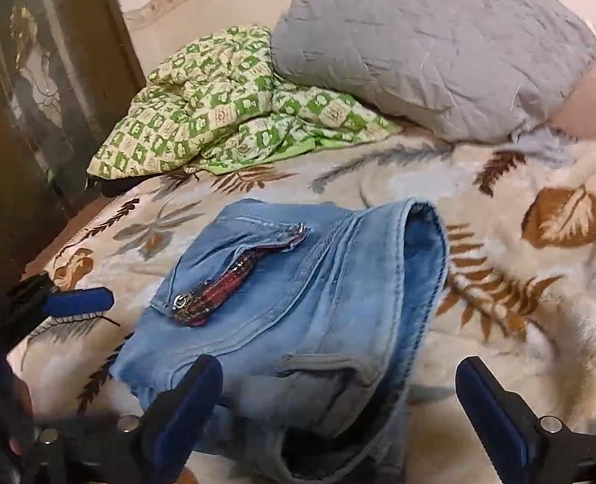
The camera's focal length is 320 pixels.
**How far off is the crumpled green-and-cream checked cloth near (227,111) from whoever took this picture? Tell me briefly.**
The depth is 51.1 cm.

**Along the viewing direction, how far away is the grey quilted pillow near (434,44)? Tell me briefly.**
I'd say 35.9 cm.

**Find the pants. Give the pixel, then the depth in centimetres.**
(289,306), 18.6 cm

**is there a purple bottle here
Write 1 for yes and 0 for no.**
0

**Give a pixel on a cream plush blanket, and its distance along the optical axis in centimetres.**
(563,317), 13.9 cm

